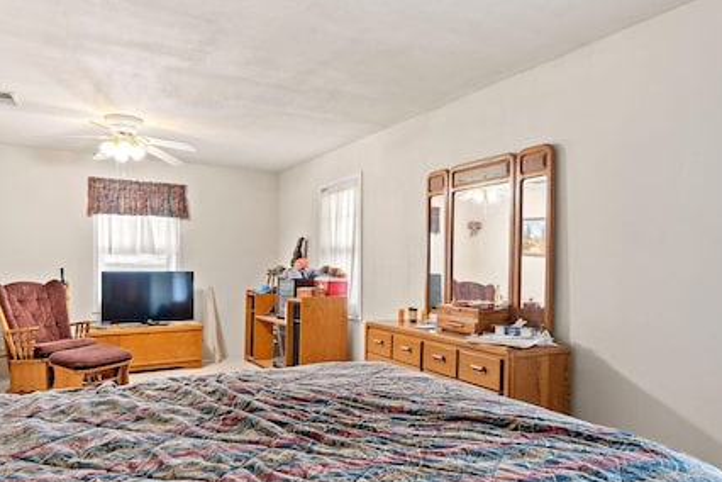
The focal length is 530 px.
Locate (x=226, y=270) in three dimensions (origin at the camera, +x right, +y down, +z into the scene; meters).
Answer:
(-1.79, 0.41, 7.00)

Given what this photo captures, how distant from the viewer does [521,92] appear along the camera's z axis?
3491 mm

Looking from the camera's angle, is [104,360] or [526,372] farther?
[104,360]

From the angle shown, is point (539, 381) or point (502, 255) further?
point (502, 255)

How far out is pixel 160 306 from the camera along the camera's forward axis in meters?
6.24

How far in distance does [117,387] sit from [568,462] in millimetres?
1700

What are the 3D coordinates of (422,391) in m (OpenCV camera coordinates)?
(0.24, 0.58, 2.00)

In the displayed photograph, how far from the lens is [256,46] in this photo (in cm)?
315

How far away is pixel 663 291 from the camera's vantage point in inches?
102

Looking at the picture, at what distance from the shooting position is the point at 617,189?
2.84 m

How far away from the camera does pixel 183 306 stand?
6.38 m

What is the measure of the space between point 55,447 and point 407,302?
3.39m

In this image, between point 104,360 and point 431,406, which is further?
point 104,360

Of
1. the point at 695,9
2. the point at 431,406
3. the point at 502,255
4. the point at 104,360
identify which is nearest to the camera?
the point at 431,406

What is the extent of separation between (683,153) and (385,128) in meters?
2.79

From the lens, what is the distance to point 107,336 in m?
5.73

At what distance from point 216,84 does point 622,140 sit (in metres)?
2.66

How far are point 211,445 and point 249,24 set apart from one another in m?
2.25

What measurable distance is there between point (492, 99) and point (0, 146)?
528 centimetres

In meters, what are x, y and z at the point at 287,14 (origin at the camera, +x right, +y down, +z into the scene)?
(-0.37, -1.14, 2.74)

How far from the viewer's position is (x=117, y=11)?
2705mm

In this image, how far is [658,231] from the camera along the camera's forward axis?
2.63 meters

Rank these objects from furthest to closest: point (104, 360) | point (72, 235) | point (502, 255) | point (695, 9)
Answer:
point (72, 235)
point (104, 360)
point (502, 255)
point (695, 9)
